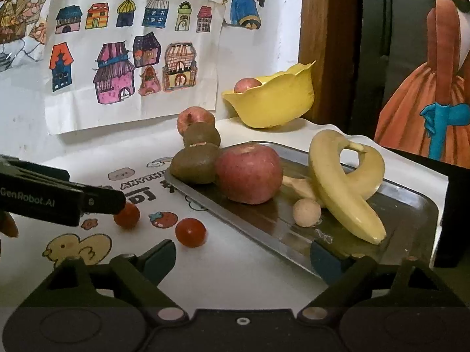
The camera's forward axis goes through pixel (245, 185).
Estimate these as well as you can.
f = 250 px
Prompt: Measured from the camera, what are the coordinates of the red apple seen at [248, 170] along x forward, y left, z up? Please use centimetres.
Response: [23.3, -0.5, 1.3]

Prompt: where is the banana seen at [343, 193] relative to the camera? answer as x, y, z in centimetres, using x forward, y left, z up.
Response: [20.8, -9.0, -0.9]

